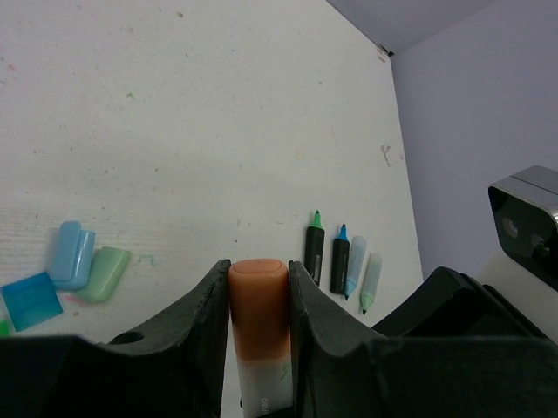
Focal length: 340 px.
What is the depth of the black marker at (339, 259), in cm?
48.1
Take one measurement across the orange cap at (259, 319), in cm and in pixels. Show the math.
Actual size ~ 4.1 cm
Edges: (258, 259), (260, 359)
Size in pixels = sqrt((260 - 258)**2 + (359 - 259)**2) = 100 px
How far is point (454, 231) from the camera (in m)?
0.678
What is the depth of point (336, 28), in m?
0.613
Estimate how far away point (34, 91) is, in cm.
24.8
